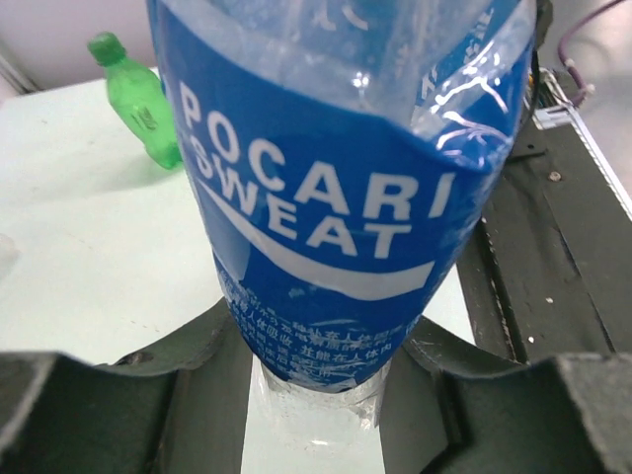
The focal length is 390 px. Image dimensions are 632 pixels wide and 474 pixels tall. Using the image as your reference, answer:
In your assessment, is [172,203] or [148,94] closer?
[148,94]

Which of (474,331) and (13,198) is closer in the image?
(474,331)

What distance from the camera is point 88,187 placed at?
1.673ft

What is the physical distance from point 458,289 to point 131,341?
306 millimetres

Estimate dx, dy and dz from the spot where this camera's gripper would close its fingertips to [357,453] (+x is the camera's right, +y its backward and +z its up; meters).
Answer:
(0.030, -0.128, -0.137)

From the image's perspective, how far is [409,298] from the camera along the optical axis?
0.071 m

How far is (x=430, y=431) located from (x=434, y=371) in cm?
1.2

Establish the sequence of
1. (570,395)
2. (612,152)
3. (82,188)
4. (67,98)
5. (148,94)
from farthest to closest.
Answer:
(67,98) → (82,188) → (148,94) → (612,152) → (570,395)

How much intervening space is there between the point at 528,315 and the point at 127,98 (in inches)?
17.29

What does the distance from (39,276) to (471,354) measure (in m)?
0.502

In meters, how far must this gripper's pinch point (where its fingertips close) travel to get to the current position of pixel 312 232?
0.094

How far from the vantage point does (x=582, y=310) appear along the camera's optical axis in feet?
0.976

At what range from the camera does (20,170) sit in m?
0.564

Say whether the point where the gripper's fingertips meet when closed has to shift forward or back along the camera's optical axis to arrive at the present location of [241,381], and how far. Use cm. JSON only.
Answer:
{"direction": "back", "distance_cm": 3.6}

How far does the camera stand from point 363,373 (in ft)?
0.296

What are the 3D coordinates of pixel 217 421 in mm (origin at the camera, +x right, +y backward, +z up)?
(-23, -86, -41)

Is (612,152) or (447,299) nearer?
(447,299)

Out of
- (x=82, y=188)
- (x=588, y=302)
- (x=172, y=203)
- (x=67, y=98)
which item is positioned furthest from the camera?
(x=67, y=98)

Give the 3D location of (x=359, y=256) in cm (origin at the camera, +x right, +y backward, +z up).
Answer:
(0.6, -6.0, -0.3)

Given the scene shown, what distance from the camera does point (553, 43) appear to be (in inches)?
18.84

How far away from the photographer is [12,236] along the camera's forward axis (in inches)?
19.12

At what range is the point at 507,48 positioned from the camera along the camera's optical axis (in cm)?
5.8

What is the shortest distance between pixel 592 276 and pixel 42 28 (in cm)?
88.3

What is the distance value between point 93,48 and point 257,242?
425 mm

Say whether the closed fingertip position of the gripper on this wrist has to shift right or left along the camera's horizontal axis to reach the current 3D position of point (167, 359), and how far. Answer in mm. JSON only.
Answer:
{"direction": "left", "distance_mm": 28}

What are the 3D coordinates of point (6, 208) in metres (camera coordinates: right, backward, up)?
(-0.425, -0.519, 0.042)

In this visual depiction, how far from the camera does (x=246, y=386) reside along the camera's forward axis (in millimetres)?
121
